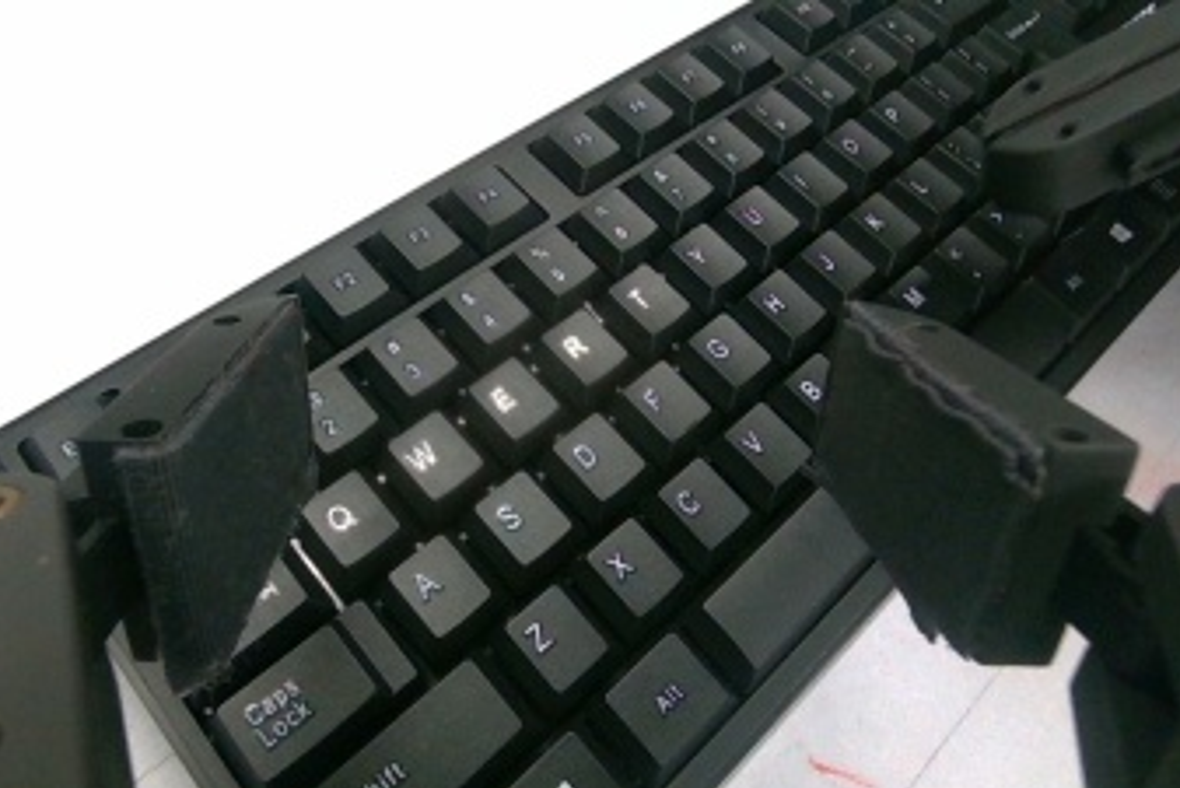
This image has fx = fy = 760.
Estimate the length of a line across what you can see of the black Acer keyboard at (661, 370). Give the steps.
Real span ~ 13.0 cm
Edge pixels: (519, 132), (832, 654)
Apparent span = sqrt((832 - 519)**2 + (654 - 132)**2) = 609 px
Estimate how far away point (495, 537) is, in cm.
13.3
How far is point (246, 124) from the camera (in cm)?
19.5
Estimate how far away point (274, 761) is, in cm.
11.4
